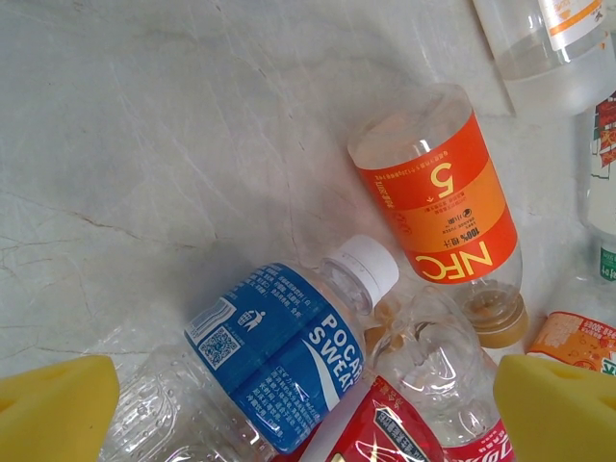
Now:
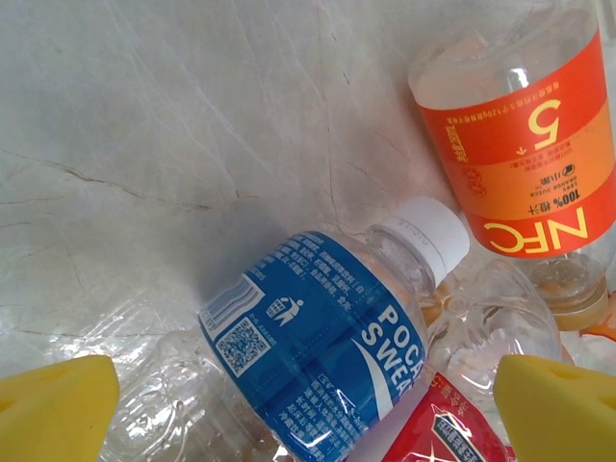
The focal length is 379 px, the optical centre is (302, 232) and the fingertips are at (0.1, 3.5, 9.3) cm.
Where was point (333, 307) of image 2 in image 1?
[287, 316]
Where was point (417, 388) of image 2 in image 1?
[359, 386]
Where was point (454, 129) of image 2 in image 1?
[381, 184]
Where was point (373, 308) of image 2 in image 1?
[318, 316]
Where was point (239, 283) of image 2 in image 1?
[217, 304]
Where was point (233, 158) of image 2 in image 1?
[213, 208]
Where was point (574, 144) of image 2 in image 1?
[467, 194]
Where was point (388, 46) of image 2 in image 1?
[334, 122]
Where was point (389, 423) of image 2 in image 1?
[337, 415]
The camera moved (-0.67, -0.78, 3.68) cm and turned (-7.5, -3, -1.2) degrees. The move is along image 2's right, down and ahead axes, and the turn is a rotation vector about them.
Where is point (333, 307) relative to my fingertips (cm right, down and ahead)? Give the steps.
Same point in image 1: (287, 316)
Lens distortion: small
Corrected for the turn = (287, 316) rotated by (7.5, 3, 1.2) degrees = (306, 265)
Shift in y = 265 − 307 = -42 px
Pixels from centre = 265 − 232 = 33 px
Depth = (focal length × move down − pixels from centre × move ahead) ÷ shift = (379 × (-0.78) − 33 × 3.68) ÷ (-42) = (-295.62 − 121.44) ÷ (-42) = -417.06 ÷ (-42) = 9.9 cm
Right of the camera = (x − centre x) × depth ÷ focal length = (333 − 302) × 9.9 ÷ 379 = 0.8 cm
Down from the camera = (y − centre y) × depth ÷ focal length = (307 − 232) × 9.9 ÷ 379 = 2.0 cm
From the fingertips = (right, down, depth) − fingertips = (0.8, 2.0, 9.9) − (0.1, 3.5, 9.3) = (0.7, -1.5, 0.6) cm
Would the fingertips close on that exact spot? maybe
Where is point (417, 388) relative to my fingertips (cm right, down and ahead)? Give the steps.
Same point in image 1: (359, 386)
Lens distortion: small
Corrected for the turn = (359, 386) rotated by (7.5, 3, 1.2) degrees = (374, 333)
Shift in y = 333 − 388 = -55 px
Pixels from centre = 333 − 232 = 101 px
Depth = (focal length × move down − pixels from centre × move ahead) ÷ shift = (379 × (-0.78) − 101 × 3.68) ÷ (-55) = (-295.62 − 371.68) ÷ (-55) = -667.3 ÷ (-55) = 12.1 cm
Right of the camera = (x − centre x) × depth ÷ focal length = (417 − 302) × 12.1 ÷ 379 = 3.7 cm
Down from the camera = (y − centre y) × depth ÷ focal length = (388 − 232) × 12.1 ÷ 379 = 5.0 cm
From the fingertips = (right, down, depth) − fingertips = (3.7, 5.0, 12.1) − (0.1, 3.5, 9.3) = (3.6, 1.5, 2.8) cm
Would the fingertips close on that exact spot? no
